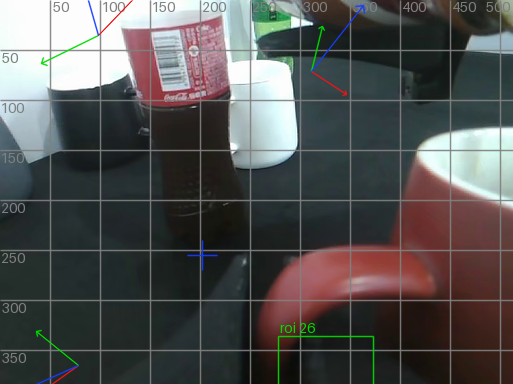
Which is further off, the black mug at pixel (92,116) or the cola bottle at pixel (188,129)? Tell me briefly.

The black mug.

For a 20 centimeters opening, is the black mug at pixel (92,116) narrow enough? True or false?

True

